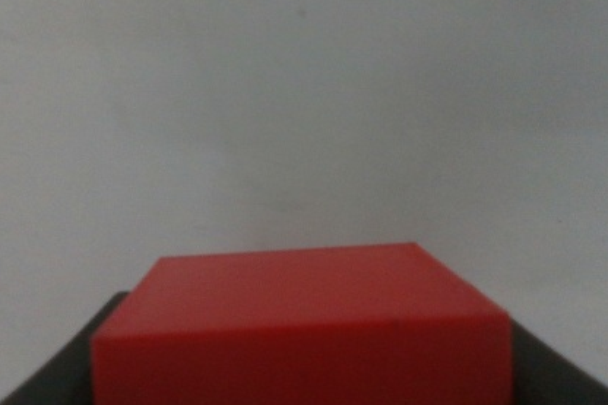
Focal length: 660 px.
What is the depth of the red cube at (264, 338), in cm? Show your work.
Physical size ≈ 6.0 cm
Opposite edges: (94, 338), (510, 338)
Size in the image = 510 - 94 = 416 px
Depth = focal length × physical size / size in the image = 660 × 6.0 / 416 = 9.5 cm
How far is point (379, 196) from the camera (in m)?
0.175
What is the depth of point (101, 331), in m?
0.099
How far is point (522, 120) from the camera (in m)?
0.177
